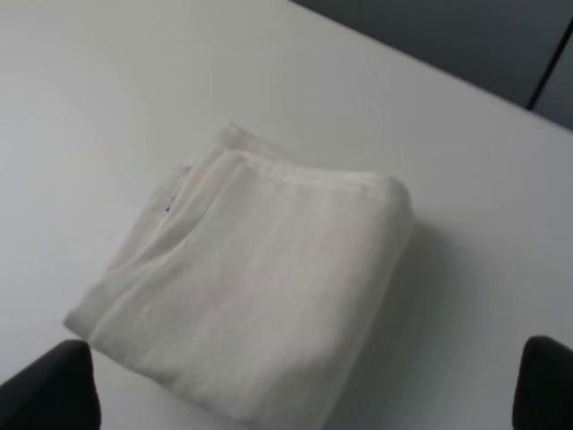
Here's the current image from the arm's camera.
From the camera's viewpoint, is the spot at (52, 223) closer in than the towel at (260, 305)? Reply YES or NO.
NO
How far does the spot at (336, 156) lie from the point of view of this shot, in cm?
41.8
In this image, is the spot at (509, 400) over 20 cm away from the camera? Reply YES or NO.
YES
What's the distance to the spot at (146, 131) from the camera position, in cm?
45.2
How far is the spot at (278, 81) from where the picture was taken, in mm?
447
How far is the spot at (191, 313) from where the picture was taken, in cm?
34.1
